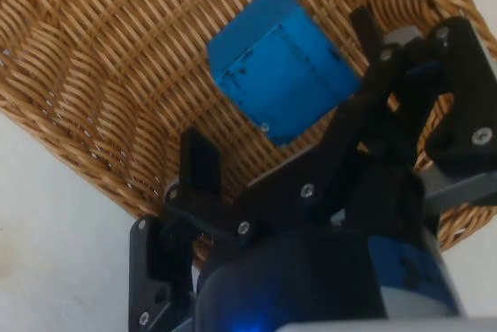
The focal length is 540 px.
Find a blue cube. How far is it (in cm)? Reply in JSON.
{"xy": [273, 60], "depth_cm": 24.1}
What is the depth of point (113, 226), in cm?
37.1
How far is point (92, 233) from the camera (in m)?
0.374
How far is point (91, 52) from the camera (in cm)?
28.8
